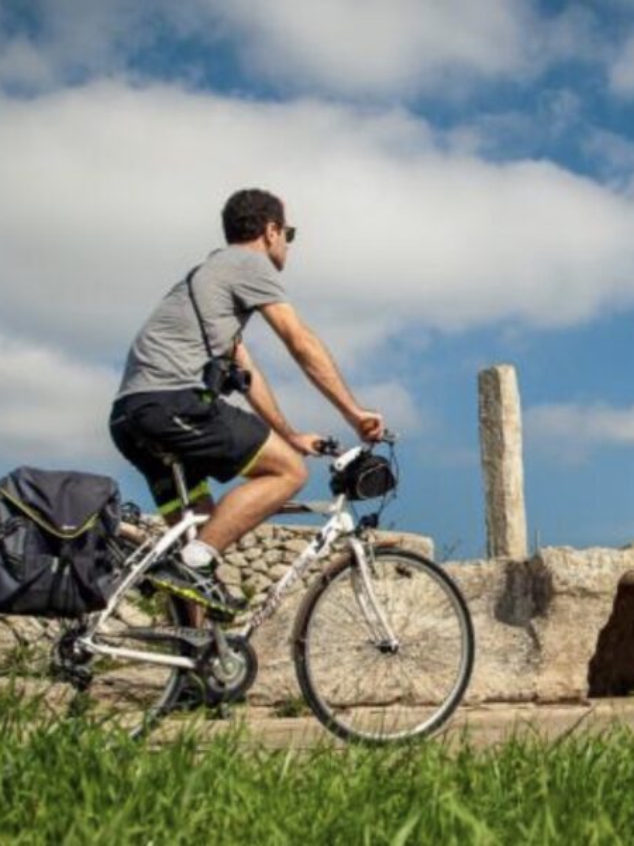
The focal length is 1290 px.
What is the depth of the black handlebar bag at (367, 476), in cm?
519.1
